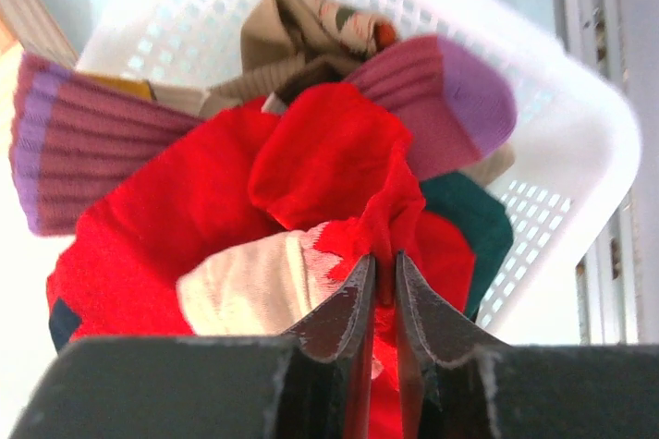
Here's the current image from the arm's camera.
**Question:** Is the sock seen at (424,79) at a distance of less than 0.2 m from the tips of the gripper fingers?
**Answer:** yep

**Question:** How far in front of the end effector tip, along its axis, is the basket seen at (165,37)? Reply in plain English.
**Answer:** Ignoring sideways offset, the basket is ahead of the fingertips along the gripper's pointing direction by 0.138 m.

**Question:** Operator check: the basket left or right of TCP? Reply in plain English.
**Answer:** To line up with the basket, the gripper must shift left.

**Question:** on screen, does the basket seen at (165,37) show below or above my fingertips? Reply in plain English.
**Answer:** In the frame, the basket seen at (165,37) is above the fingertips.

